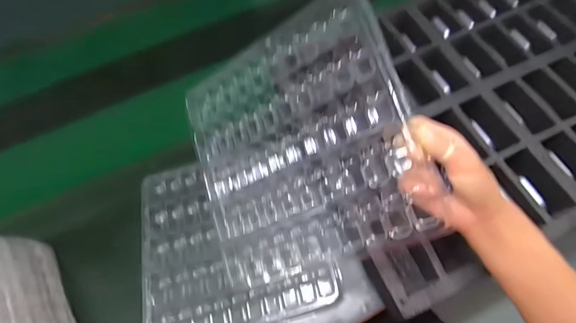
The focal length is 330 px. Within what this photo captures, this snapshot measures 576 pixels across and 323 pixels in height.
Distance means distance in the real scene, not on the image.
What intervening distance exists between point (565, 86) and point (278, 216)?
456 millimetres

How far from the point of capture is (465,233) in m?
0.332

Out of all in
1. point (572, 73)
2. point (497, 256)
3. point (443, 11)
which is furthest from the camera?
point (443, 11)

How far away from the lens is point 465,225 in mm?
326

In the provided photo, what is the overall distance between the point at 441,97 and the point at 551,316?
0.302 m

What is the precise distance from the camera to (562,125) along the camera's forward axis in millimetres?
421

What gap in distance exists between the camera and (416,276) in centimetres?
43.7

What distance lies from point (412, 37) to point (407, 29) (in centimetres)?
1.8

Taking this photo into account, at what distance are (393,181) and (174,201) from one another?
0.367 m

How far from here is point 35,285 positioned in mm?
474

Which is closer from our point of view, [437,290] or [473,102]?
[437,290]

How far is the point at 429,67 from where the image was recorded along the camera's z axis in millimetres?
501

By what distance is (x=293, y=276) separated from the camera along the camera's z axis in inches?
18.18

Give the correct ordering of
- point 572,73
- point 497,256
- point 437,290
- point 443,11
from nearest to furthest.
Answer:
point 497,256
point 437,290
point 572,73
point 443,11

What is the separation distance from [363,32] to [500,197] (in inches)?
8.19

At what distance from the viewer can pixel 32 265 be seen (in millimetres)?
492

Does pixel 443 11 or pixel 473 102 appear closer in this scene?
pixel 473 102

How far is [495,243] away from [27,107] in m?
0.973

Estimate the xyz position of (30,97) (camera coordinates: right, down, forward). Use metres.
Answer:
(-0.588, -0.151, 0.822)

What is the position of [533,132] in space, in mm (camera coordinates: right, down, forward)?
(343, -40, 433)

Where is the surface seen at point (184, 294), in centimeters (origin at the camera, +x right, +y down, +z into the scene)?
(-13.8, 18.0, 47.9)

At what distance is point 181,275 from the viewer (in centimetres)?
49.8
